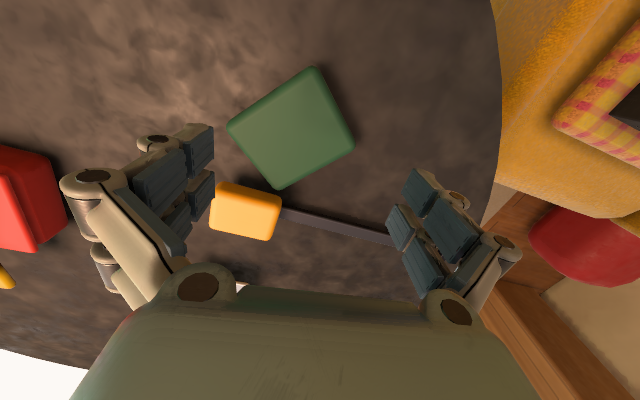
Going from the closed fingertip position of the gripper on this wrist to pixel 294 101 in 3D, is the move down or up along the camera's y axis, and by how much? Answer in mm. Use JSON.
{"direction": "up", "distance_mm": 98}

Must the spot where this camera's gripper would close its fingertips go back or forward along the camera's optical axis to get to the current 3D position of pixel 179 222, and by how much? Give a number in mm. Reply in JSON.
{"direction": "back", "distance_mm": 44}

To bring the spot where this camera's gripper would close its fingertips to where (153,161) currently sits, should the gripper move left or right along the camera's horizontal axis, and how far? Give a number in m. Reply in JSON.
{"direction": "left", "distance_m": 0.057}

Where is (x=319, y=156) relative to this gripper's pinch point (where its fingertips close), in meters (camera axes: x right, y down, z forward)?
(0.005, -0.044, 0.143)

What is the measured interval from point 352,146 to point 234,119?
0.145 metres

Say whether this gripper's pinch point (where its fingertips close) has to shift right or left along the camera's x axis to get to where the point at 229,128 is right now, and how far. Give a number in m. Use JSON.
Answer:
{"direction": "left", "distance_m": 0.101}

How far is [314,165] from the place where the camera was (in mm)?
298

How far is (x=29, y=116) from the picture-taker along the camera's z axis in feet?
0.912

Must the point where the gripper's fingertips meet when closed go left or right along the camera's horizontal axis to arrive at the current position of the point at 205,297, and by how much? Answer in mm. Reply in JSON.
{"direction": "left", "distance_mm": 18}

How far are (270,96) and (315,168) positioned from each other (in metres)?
0.100

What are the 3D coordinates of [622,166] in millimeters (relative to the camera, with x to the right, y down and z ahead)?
(1012, -112, 763)

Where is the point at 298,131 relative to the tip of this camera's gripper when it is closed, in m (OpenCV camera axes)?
(-0.020, -0.070, 0.124)

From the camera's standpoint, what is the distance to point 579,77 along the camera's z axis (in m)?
0.603

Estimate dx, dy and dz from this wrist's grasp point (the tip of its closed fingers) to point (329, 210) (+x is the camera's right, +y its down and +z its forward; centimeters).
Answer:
(2.1, 2.9, 22.9)

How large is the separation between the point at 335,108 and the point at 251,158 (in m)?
0.120

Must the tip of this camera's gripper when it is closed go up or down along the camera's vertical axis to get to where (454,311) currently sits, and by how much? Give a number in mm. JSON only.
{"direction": "down", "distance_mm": 40}

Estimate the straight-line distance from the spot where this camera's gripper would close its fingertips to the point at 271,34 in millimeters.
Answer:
195

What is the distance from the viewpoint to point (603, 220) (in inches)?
44.75

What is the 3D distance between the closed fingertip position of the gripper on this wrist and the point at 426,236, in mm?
77

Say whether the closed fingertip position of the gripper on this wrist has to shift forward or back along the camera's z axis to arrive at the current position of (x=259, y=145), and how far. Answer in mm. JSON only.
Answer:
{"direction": "forward", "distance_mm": 131}
